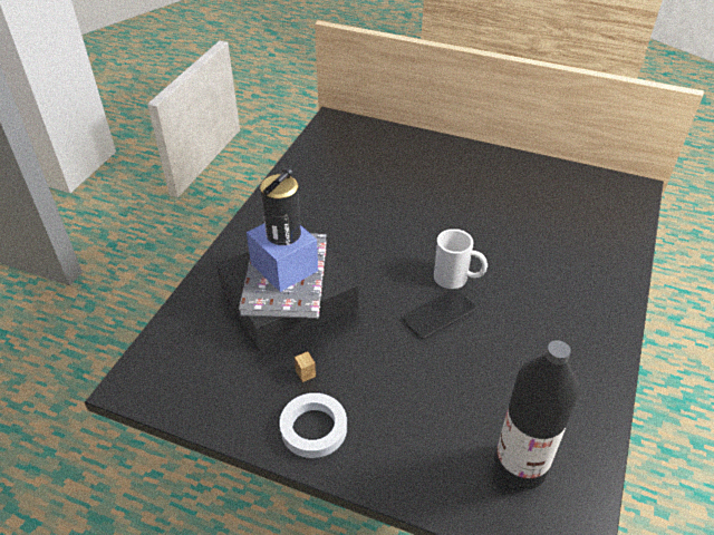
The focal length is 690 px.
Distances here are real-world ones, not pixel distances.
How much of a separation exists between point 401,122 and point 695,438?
1.248 meters

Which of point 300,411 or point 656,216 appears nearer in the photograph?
point 300,411

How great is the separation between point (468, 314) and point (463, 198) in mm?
372

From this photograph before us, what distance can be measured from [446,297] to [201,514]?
3.104 ft

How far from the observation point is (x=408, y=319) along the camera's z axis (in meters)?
1.369

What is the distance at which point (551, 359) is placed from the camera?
931 millimetres

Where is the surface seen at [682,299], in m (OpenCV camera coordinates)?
(1.127, 0.110, 2.391)

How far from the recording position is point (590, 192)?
166.9 cm

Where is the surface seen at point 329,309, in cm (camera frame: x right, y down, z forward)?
(-5.4, 8.2, 135.9)

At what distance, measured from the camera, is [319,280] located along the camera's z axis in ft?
4.402

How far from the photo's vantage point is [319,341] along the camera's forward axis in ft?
4.394

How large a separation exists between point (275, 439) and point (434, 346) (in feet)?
1.168

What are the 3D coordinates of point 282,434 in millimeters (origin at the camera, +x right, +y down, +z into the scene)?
(-125, 282, 1166)

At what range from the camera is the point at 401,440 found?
3.887 ft

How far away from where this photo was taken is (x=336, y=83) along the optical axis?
1870mm

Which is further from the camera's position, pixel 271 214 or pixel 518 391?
pixel 271 214

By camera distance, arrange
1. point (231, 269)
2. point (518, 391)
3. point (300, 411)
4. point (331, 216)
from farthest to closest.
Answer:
1. point (331, 216)
2. point (231, 269)
3. point (300, 411)
4. point (518, 391)

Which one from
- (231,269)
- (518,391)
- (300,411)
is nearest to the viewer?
(518,391)

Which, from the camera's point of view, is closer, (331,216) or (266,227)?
(266,227)

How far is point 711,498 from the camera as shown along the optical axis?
1870 millimetres

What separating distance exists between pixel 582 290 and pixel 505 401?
342 mm

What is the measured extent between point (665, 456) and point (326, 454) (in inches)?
49.00

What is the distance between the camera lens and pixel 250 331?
1337 millimetres
